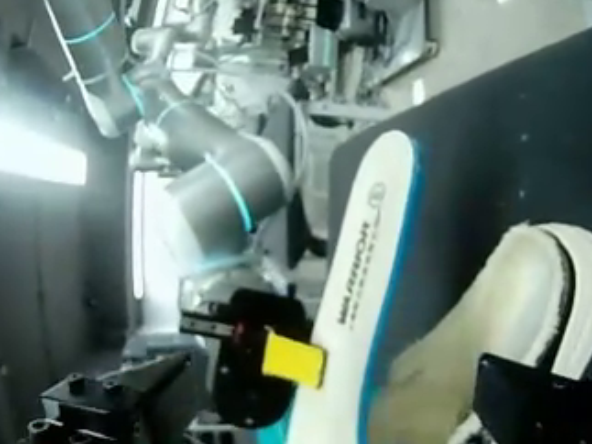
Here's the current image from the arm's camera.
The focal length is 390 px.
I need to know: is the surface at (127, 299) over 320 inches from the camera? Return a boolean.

False

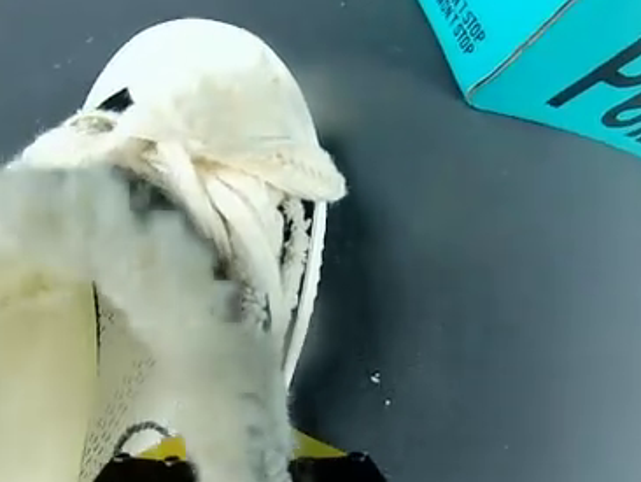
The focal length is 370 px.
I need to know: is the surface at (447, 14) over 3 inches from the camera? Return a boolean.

True

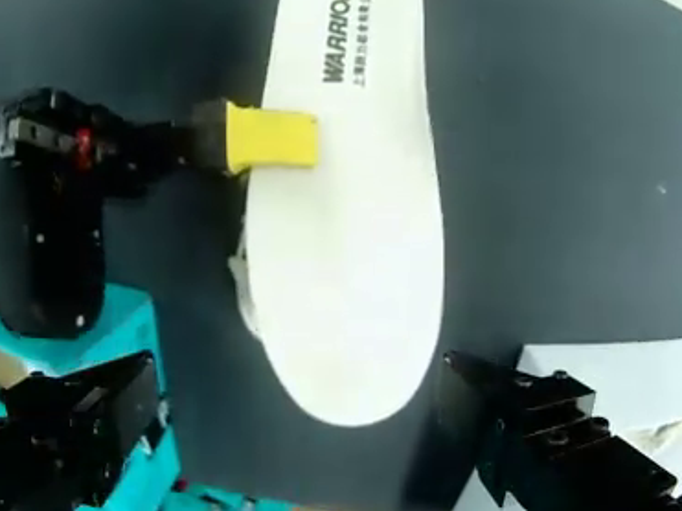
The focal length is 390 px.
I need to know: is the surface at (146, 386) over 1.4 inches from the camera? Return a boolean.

True

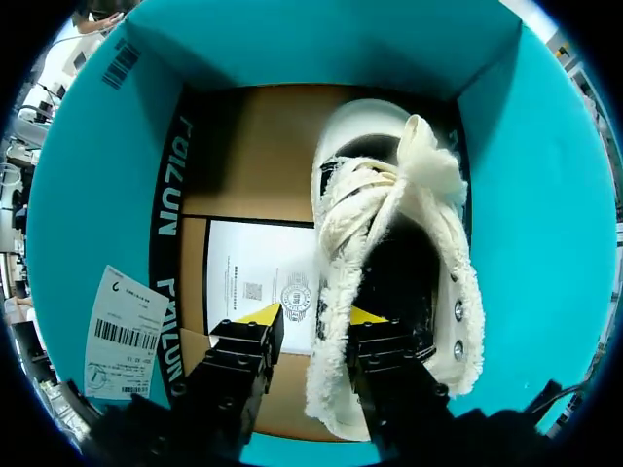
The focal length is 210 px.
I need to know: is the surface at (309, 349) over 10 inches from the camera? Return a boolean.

False

